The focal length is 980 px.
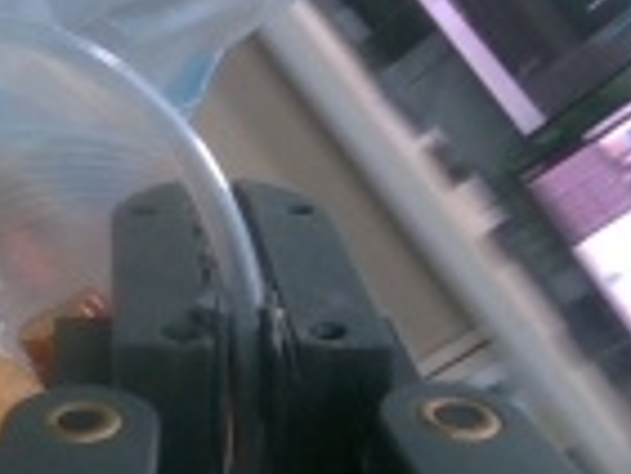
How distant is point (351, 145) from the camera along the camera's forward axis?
154.1 cm

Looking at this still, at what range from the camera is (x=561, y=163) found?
185.6 centimetres

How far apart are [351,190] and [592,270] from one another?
1.754 ft

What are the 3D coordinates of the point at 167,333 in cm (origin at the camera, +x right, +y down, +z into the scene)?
(-1.2, 0.8, 8.1)

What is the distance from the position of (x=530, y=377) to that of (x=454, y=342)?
0.119 m

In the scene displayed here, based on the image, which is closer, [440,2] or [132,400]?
[132,400]

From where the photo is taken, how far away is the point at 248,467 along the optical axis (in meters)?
0.084

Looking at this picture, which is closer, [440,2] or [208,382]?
[208,382]

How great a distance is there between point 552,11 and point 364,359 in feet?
6.007

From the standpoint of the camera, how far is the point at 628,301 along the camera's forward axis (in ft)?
6.060

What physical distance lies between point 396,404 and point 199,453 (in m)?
0.017

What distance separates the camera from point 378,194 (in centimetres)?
156.1

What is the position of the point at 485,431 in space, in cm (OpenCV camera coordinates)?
(1.1, 1.4, 7.2)

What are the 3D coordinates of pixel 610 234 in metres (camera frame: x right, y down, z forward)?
(0.504, -0.006, 1.847)

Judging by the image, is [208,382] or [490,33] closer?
[208,382]

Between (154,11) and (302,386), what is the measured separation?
127mm

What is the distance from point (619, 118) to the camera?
182.9cm

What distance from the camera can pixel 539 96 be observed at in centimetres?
184.4

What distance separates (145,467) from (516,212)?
185.4cm

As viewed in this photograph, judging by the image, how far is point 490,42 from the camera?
1.841 m

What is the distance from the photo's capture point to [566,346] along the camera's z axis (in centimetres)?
169.7
